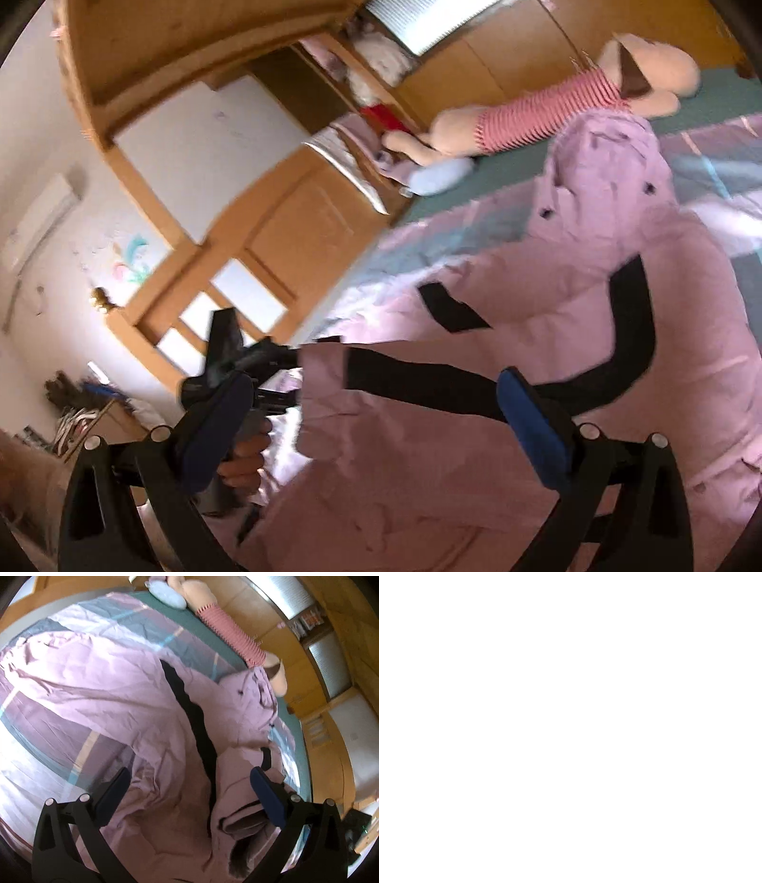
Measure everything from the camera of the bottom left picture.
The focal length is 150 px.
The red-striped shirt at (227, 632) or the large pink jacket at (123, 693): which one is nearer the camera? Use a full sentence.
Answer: Depth-wise, of the red-striped shirt at (227, 632) and the large pink jacket at (123, 693), the nearer is the large pink jacket.
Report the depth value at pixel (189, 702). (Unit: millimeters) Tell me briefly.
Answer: The camera sees pixel (189, 702) at a depth of 303 mm.
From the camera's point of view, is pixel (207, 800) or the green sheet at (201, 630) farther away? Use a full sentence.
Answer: Between pixel (207, 800) and the green sheet at (201, 630), the one that lies farther from the camera is the green sheet at (201, 630).
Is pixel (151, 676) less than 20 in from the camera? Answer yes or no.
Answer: yes
